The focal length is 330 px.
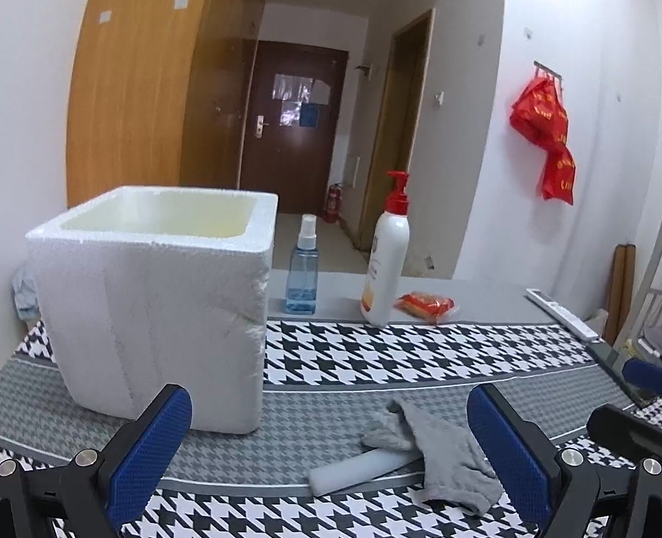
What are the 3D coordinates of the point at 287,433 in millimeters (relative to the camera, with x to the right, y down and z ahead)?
(-37, 137, 254)

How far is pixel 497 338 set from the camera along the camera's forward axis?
45.0 centimetres

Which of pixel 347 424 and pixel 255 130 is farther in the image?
pixel 255 130

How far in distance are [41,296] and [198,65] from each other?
4.592 feet

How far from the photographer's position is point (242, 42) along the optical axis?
218.8 cm

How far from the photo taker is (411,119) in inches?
85.17

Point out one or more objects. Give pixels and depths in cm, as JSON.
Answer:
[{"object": "white foam roll", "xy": [359, 471], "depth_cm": 21.6}, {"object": "white foam box", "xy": [153, 302], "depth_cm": 18.5}, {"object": "red packet", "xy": [426, 305], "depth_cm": 47.0}, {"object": "blue spray bottle", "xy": [303, 275], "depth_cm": 42.3}, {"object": "grey knitted glove", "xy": [445, 454], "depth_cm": 23.1}, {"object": "white pump bottle", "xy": [386, 269], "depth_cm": 40.7}]

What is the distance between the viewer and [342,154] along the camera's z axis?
377.7 cm

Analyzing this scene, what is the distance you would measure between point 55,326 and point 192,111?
4.540ft

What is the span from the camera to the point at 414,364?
37.0 centimetres

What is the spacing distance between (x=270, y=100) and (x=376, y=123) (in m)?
1.402

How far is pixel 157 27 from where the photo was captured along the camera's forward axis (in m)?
0.966

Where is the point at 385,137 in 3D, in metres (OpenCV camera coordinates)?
(0.464, -1.133, 2.690)

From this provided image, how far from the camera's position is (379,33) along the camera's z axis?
9.152 feet

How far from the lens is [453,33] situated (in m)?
1.482

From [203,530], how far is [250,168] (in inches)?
151.65

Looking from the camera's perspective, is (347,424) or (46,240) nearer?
(46,240)

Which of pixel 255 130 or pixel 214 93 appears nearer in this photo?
pixel 214 93
